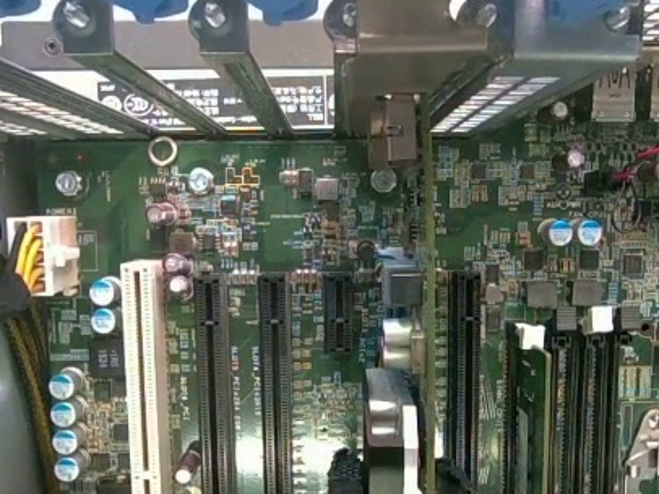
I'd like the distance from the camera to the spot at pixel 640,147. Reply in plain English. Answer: In camera coordinates, the spot at pixel 640,147 has a depth of 20.2 cm.
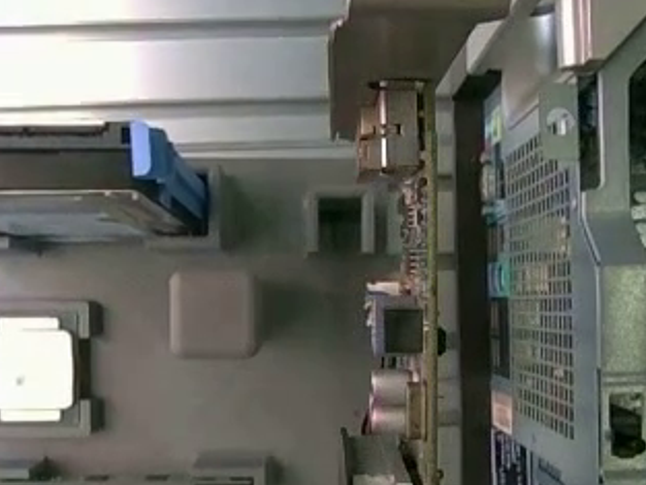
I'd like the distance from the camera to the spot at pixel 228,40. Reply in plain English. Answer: In camera coordinates, the spot at pixel 228,40 has a depth of 42.3 cm.
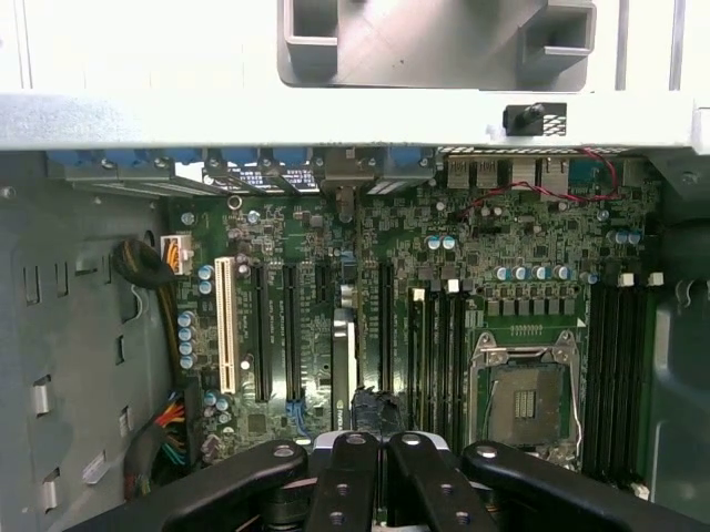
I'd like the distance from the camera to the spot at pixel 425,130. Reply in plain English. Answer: In camera coordinates, the spot at pixel 425,130 has a depth of 13.0 cm.
